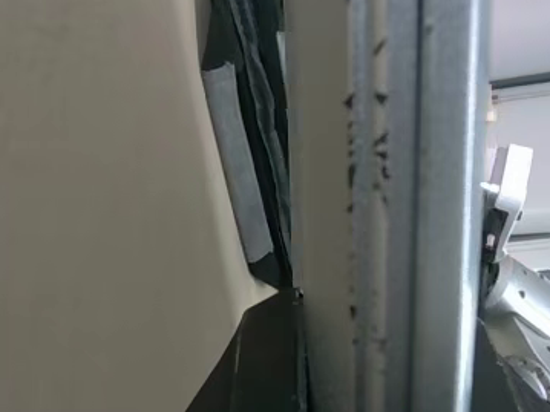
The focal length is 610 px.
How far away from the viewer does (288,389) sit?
64 mm

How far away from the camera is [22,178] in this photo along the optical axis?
4.20 inches

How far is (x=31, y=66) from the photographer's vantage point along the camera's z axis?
0.115m

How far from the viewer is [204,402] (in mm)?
68

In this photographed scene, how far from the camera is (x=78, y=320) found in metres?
0.112

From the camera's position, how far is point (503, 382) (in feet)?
0.221

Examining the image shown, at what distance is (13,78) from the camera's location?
10.9 cm

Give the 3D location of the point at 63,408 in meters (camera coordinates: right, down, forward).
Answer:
(-0.037, 0.035, 0.104)

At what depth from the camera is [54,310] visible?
0.351 feet

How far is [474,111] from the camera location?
0.184 ft
